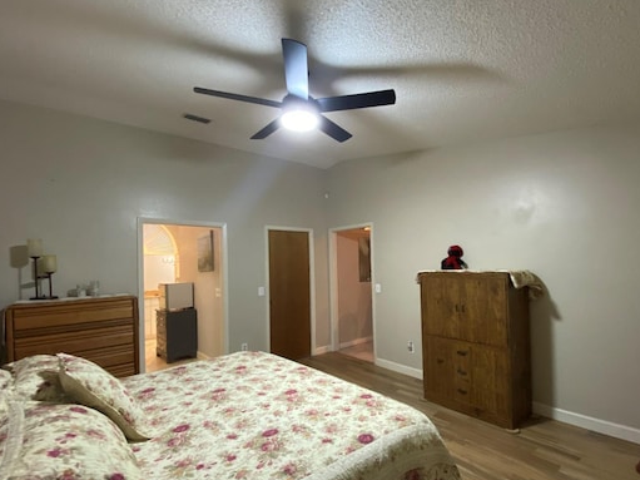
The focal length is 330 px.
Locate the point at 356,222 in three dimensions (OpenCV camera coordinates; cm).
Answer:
(57, -24, 481)

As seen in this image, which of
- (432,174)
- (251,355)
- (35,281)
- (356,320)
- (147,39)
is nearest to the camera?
(147,39)

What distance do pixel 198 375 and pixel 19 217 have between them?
2.38 meters

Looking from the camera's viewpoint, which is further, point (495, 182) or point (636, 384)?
point (495, 182)

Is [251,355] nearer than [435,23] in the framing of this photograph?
No

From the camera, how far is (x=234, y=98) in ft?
7.37

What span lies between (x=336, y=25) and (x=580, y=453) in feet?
11.3

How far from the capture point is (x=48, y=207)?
3328 mm

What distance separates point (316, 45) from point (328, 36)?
123 millimetres

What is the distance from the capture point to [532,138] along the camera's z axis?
3033mm

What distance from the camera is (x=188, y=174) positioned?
162 inches

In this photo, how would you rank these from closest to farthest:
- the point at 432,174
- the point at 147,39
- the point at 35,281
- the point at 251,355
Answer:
1. the point at 147,39
2. the point at 251,355
3. the point at 35,281
4. the point at 432,174

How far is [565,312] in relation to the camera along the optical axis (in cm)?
275

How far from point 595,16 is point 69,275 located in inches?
175

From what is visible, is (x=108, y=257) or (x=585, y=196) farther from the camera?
(x=108, y=257)

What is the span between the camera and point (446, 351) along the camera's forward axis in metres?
3.12

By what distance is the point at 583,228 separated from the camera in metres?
2.69

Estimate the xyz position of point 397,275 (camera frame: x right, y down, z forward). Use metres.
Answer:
(1.05, 0.48, 4.23)

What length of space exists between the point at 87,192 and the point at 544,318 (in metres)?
4.64

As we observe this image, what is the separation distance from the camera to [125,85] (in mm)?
2818

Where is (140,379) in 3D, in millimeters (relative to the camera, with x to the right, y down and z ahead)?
(-1169, 930, 2224)

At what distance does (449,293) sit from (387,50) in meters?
2.18

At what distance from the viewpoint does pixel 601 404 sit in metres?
2.51
